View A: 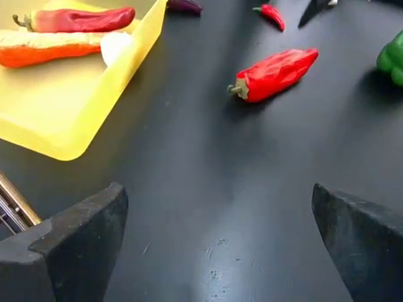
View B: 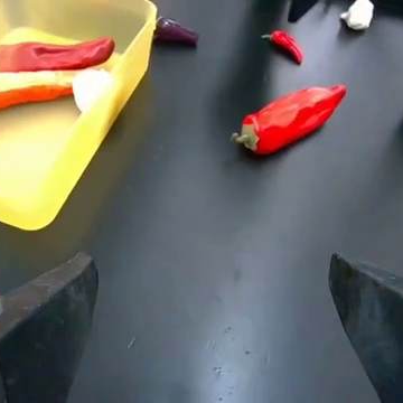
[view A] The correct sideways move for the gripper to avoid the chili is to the right.
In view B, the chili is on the left.
